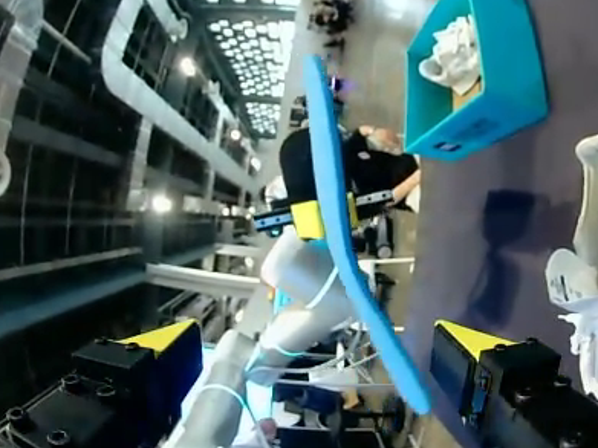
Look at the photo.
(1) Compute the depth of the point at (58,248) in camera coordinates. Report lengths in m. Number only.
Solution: 4.44
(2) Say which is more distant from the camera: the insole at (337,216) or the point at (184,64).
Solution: point at (184,64)
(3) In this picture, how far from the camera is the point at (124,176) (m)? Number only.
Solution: 5.87
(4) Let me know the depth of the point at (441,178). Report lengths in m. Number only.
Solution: 0.82
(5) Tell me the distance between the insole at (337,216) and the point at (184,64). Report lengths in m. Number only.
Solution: 8.08
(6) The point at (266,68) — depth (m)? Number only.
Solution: 7.15
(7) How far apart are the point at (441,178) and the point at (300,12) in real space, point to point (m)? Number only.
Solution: 7.36
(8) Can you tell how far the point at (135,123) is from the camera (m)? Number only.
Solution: 5.84
